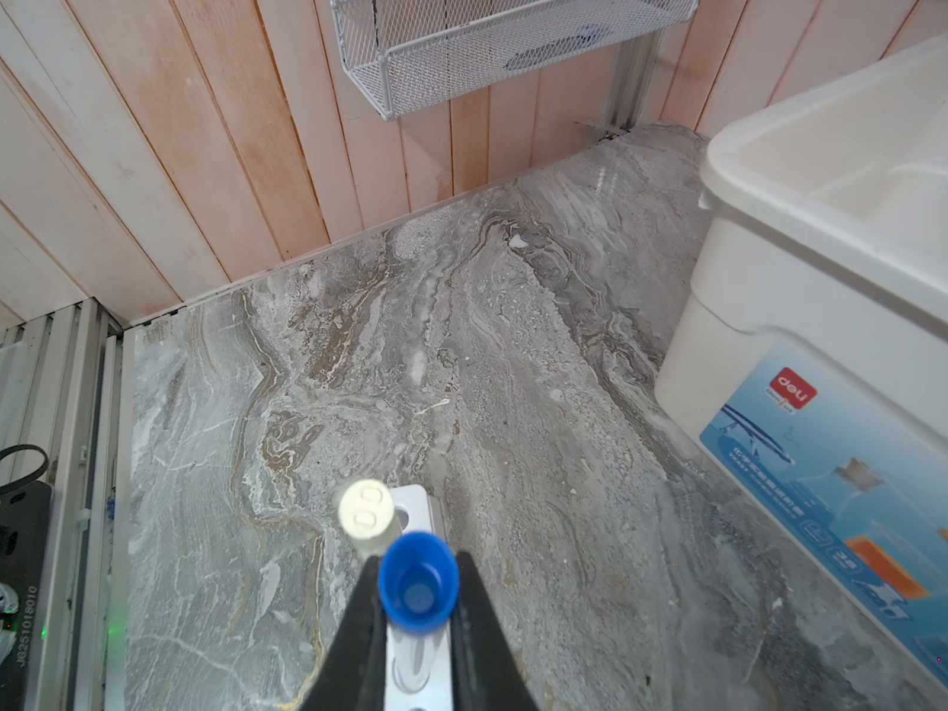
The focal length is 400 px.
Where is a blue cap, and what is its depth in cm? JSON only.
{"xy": [418, 583], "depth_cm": 7.9}
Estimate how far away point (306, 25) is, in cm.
37.9
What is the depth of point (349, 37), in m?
0.376
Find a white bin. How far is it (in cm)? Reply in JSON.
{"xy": [836, 378], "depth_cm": 16.4}
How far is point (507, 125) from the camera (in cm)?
53.4
